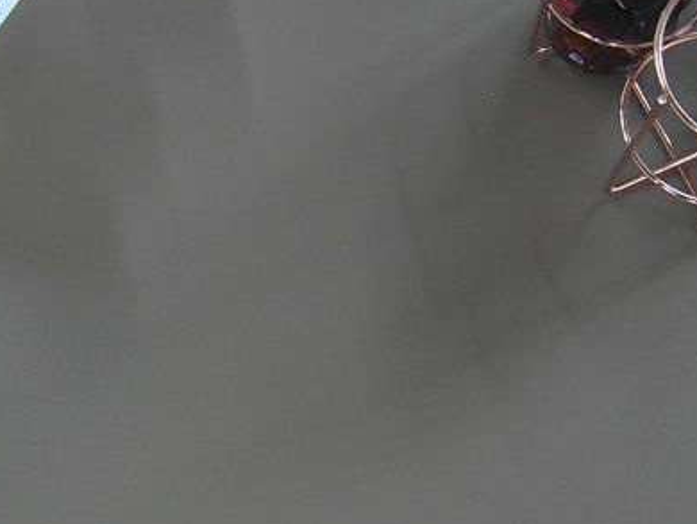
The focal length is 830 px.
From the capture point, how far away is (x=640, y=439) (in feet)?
1.305

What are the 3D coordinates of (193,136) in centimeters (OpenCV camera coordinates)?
(-8.5, -6.8, 45.9)

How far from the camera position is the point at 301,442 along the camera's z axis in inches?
16.13

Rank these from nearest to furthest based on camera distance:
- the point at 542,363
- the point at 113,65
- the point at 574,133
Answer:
the point at 542,363 < the point at 574,133 < the point at 113,65

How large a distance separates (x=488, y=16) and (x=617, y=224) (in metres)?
0.136

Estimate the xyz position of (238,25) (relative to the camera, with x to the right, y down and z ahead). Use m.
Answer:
(-0.062, -0.133, 0.476)

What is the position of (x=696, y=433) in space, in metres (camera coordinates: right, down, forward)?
(0.167, 0.083, 0.397)

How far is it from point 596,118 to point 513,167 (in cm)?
5.2

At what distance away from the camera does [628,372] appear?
1.335 ft

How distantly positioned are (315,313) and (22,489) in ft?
0.562

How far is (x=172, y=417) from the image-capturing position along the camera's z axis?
418 mm

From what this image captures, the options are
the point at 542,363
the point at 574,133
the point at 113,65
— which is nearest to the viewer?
the point at 542,363

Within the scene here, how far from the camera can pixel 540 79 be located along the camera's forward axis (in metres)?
0.453

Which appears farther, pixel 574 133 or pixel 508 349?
pixel 574 133

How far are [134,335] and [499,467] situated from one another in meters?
0.197

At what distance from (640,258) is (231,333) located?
0.697ft

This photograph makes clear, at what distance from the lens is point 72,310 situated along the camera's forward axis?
0.438 meters

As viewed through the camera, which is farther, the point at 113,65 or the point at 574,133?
the point at 113,65

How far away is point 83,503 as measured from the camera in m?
0.410

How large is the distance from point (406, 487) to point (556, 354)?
3.90 inches

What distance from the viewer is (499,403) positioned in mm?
408

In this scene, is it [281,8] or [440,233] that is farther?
[281,8]

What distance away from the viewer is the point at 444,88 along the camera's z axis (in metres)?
0.457
